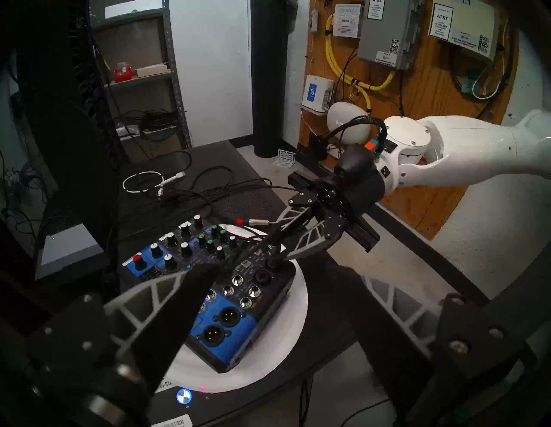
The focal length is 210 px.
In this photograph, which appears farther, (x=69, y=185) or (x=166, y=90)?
(x=166, y=90)

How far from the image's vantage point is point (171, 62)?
44.71 inches

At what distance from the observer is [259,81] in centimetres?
148.5

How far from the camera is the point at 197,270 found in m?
0.106

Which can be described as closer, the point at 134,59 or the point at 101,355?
the point at 101,355

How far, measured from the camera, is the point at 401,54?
2.274 ft

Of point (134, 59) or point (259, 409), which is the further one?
point (134, 59)

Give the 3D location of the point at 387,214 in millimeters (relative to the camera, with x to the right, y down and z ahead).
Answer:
(675, 14, 1210)

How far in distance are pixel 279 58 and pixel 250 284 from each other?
1.647 meters

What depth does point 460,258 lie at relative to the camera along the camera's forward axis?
2.995ft

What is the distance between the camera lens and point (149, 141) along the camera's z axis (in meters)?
1.347

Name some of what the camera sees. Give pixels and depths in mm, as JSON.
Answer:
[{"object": "mixer", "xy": [227, 300], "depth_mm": 225}]

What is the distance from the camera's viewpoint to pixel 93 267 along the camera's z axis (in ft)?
2.231

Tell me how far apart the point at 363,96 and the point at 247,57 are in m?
1.032

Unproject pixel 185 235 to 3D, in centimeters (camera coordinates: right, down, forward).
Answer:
(-13.1, 3.5, 30.2)

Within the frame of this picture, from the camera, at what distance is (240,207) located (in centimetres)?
43.6

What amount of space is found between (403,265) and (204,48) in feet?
6.274

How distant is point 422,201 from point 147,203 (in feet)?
3.872
